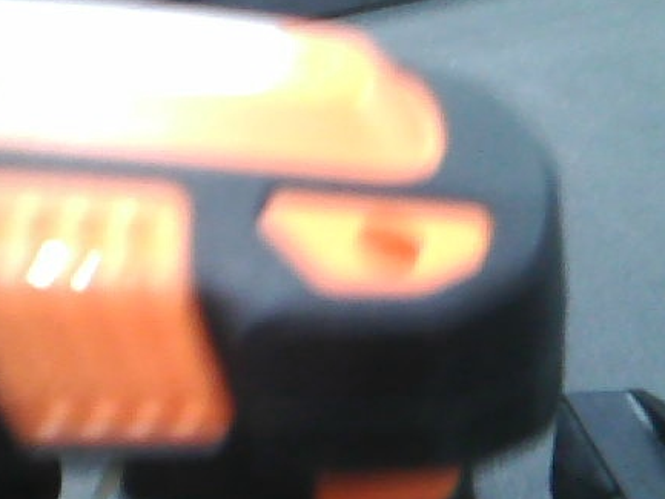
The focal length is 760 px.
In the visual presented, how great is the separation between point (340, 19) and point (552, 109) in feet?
0.869

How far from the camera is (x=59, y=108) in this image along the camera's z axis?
6.5cm

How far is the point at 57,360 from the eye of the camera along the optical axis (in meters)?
0.059

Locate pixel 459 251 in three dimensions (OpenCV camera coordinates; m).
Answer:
(0.010, 0.000, 0.061)

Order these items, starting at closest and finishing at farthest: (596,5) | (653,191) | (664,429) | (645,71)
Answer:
(664,429) < (653,191) < (645,71) < (596,5)

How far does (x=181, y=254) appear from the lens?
0.190ft

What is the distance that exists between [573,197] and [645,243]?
1.88 inches

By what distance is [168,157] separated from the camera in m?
0.063

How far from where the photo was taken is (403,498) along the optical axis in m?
0.081

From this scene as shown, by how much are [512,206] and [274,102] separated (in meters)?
0.023

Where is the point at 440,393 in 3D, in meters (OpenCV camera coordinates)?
(0.009, 0.012, 0.061)

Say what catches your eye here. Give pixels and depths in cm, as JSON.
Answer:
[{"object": "blurred scanner gun", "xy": [194, 246], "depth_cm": 5.9}]

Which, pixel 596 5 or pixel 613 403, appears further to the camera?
pixel 596 5

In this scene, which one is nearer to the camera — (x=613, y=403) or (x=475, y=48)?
(x=613, y=403)

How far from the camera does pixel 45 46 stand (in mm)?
72

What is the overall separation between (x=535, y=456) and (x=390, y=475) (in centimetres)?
18.8

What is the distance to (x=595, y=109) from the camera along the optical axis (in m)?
0.445

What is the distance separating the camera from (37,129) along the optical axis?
6.3 cm
